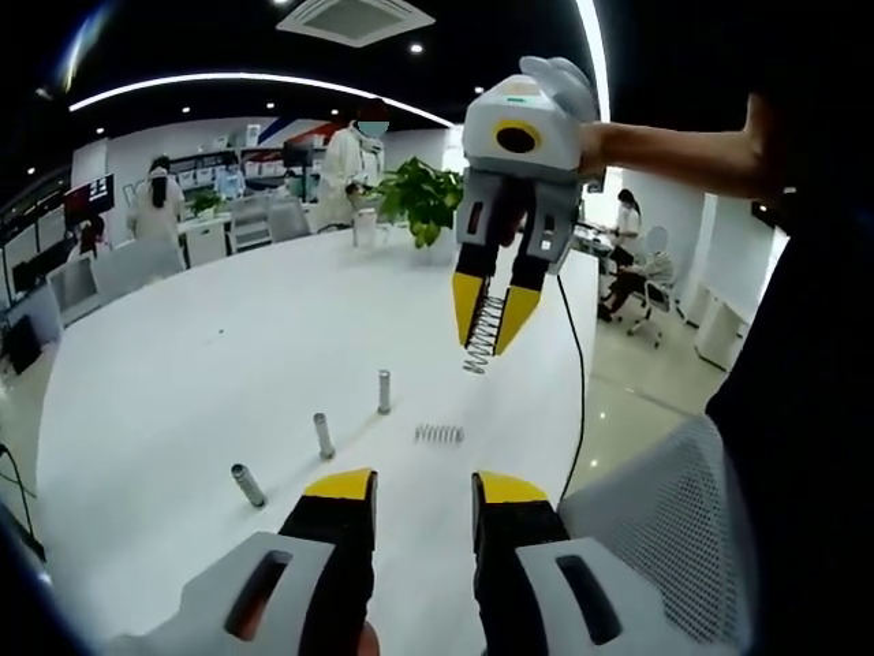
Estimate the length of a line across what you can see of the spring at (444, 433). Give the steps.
Physical span ≈ 5.5 cm
Edges: (415, 432), (463, 435)
Span in the image = sqrt((463 - 415)^2 + (435 - 432)^2) = 48 px
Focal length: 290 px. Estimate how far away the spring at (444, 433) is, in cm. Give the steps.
Distance from the camera = focal length * physical span / span in the image = 290 * 5.5 / 48 = 33.2 cm
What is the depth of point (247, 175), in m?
3.838
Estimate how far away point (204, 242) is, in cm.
203.7
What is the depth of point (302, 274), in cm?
74.0
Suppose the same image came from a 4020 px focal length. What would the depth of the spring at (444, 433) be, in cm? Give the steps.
Distance from the camera = focal length * physical span / span in the image = 4020 * 5.5 / 48 = 460.6 cm
